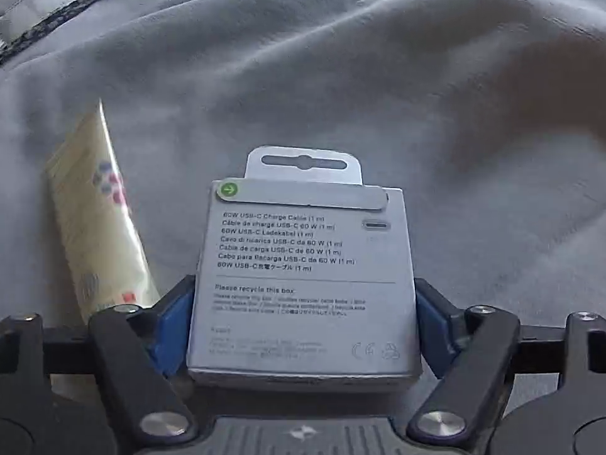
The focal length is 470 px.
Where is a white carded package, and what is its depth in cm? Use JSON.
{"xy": [305, 291], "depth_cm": 12.0}
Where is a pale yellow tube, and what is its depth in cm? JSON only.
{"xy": [102, 245], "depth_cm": 15.8}
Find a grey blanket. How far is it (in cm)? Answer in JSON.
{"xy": [490, 75], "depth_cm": 22.4}
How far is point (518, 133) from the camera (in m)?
0.217
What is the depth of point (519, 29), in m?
0.231
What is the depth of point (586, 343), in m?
0.072
